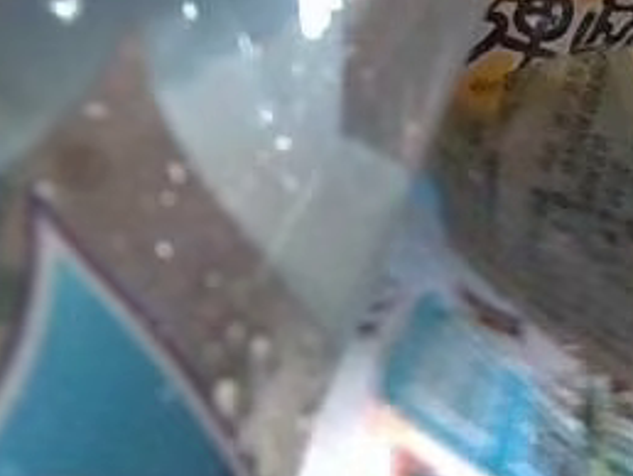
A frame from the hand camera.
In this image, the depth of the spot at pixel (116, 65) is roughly 0.071 m.
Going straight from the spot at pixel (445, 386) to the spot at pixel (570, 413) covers 0.009 m.
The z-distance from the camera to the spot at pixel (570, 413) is 0.068 m.
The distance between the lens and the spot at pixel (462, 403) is 0.066 m.
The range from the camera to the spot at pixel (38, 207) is 0.066 m.
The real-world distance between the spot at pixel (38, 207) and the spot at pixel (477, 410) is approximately 0.032 m.
